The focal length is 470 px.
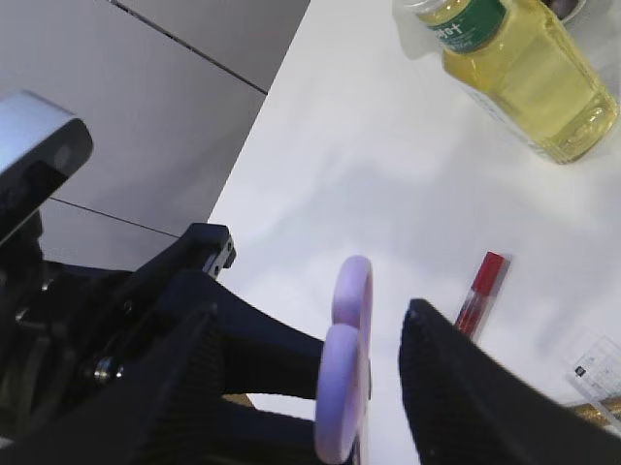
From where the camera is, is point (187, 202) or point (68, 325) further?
point (187, 202)

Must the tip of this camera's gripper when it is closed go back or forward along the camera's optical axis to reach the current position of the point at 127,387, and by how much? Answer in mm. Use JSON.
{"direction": "back", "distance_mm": 42}

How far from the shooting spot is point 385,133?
524 mm

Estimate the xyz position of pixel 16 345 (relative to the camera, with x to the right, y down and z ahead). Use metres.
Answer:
(-0.091, 0.040, 0.146)

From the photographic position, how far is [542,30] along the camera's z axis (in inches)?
10.87

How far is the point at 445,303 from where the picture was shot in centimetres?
40.3

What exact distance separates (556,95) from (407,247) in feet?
0.63

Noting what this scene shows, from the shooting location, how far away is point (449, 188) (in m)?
0.44

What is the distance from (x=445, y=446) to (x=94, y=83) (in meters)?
1.06

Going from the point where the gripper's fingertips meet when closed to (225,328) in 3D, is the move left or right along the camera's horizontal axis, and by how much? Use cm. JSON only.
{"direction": "left", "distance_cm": 2.8}

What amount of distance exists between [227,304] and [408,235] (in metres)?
0.31

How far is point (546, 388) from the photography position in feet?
1.07

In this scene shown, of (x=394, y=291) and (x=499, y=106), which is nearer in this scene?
(x=499, y=106)

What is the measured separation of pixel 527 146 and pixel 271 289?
1.098 ft

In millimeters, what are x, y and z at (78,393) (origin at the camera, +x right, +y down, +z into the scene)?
(-72, 55, 147)

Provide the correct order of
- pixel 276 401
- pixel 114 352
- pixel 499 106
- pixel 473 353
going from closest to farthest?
pixel 473 353 → pixel 114 352 → pixel 499 106 → pixel 276 401

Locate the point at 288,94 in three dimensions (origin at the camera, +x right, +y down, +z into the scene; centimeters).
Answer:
(-3.5, -17.8, 70.5)

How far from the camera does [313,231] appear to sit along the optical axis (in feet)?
1.84

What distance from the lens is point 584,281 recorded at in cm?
33.0

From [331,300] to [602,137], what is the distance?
28.8 cm

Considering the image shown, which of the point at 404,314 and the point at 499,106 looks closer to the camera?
the point at 499,106

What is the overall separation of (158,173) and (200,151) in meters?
0.11

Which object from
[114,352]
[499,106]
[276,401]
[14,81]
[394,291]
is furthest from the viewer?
[14,81]

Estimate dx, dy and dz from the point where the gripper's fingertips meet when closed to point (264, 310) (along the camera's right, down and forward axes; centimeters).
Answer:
(-5.8, 9.3, 46.4)

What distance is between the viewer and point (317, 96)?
647mm

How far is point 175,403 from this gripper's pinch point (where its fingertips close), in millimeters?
44

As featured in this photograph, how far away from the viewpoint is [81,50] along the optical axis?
3.127ft
